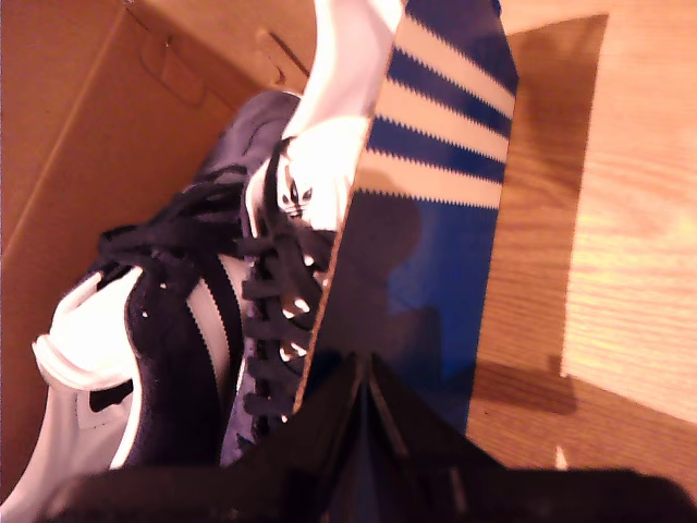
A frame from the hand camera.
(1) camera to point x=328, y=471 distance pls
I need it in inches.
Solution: 3 inches
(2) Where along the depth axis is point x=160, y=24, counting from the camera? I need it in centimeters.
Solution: 26 centimeters
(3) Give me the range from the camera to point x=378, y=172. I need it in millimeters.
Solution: 133 millimeters
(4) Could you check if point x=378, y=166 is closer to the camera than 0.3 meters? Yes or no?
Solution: Yes
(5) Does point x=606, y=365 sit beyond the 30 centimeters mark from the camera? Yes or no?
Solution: No
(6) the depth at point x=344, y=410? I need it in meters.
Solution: 0.10 meters
